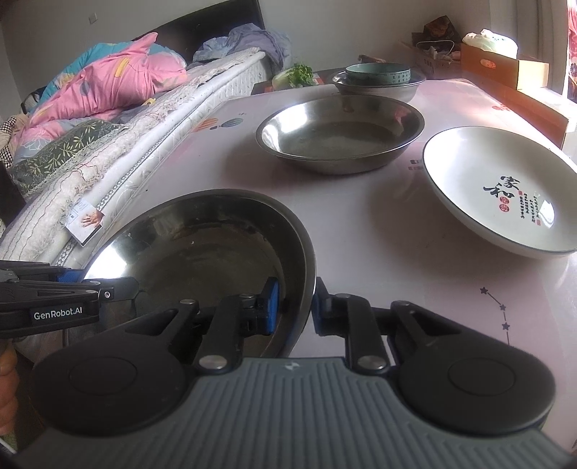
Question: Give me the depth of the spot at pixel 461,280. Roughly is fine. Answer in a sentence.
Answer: It's about 15 cm away.

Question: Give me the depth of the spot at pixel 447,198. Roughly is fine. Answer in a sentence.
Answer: It's about 17 cm away.

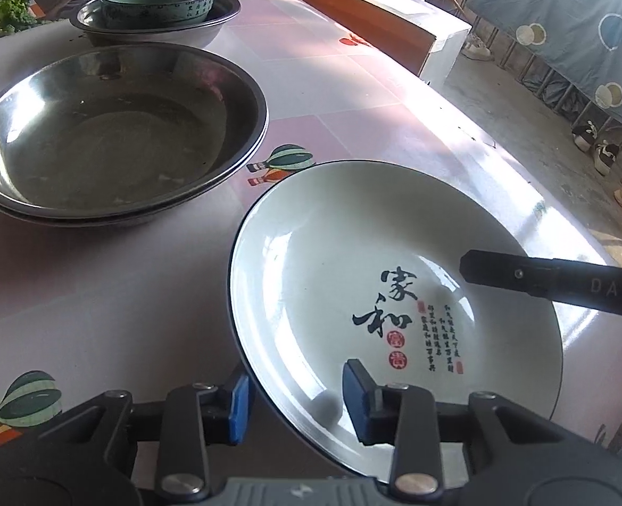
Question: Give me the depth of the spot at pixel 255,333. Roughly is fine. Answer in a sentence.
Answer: It's about 15 cm away.

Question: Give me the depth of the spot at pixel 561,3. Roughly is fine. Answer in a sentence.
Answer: It's about 155 cm away.

